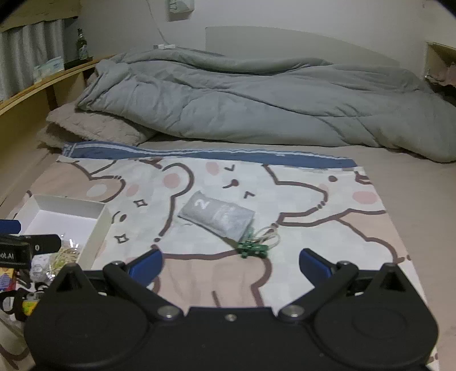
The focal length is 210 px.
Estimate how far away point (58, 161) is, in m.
0.538
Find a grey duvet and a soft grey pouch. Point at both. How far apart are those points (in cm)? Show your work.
Grey duvet: at (184, 93), depth ≈ 67.1 cm
Soft grey pouch: at (227, 219), depth ≈ 38.1 cm
Difference across the image ≈ 43.7 cm
Depth difference = 67.1 - 38.1 = 29.0 cm
Distance = sqrt(difference across the image^2 + depth difference^2) = sqrt(43.7^2 + 29.0^2) = 52.4 cm
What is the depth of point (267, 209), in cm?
43.3
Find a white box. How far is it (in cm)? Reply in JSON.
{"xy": [84, 222], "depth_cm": 39.5}
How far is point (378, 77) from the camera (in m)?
0.727
